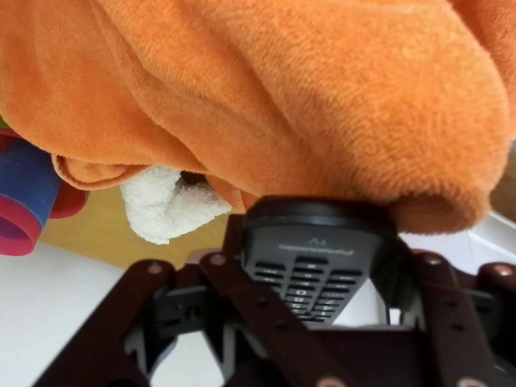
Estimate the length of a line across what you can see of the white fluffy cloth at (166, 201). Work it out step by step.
Real span ≈ 8.4 cm
Edge pixels: (128, 220), (206, 183)
Span in pixels = sqrt((206 - 128)^2 + (220 - 183)^2) = 86 px
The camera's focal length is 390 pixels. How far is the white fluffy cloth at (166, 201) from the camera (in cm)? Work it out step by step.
Distance = focal length * real span / span in pixels = 390 * 8.4 / 86 = 38.1 cm
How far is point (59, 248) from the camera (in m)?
0.600
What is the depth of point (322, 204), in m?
0.127
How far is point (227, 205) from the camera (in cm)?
41.7
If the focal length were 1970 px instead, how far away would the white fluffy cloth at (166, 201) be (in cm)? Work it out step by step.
Distance = focal length * real span / span in pixels = 1970 * 8.4 / 86 = 192.4 cm
